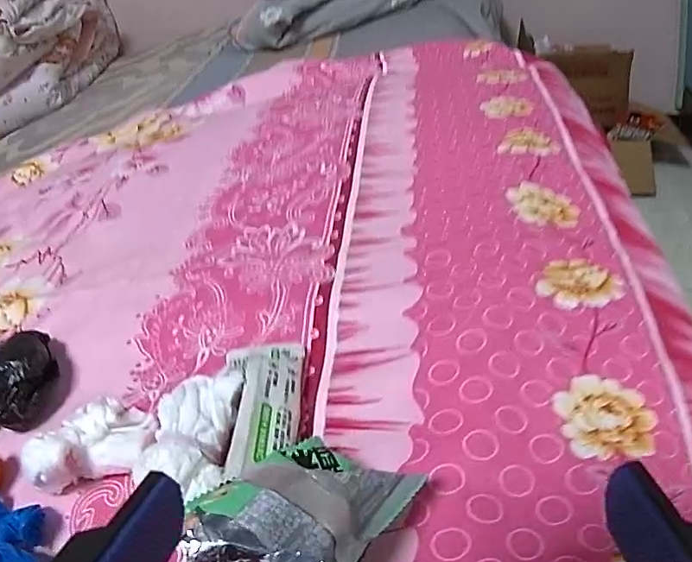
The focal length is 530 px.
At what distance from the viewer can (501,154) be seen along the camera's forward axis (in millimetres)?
406

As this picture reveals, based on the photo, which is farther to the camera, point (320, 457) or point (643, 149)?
point (643, 149)

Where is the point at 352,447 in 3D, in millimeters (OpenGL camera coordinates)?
(2, -74, -230)

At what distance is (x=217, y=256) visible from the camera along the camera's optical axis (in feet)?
1.235

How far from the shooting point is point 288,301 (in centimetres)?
31.7

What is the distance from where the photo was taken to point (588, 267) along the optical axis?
29.6cm

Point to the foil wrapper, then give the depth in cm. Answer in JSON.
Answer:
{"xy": [271, 535], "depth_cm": 15.3}

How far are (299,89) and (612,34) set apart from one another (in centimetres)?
122.9

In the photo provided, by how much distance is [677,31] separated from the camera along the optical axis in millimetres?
1285

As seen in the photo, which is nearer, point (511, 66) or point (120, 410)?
point (120, 410)

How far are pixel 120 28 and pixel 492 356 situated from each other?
1845 mm

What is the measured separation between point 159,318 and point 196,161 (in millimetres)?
241

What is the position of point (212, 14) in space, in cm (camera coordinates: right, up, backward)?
(-44.6, 86.8, -153.6)

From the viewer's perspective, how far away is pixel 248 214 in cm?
41.6

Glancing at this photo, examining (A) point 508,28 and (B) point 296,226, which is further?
(A) point 508,28

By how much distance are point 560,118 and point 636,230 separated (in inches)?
6.48

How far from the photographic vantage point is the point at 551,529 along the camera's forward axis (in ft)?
0.591

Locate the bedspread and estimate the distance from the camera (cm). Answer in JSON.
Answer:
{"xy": [479, 342], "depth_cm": 26.1}

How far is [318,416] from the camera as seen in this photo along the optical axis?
0.249 metres
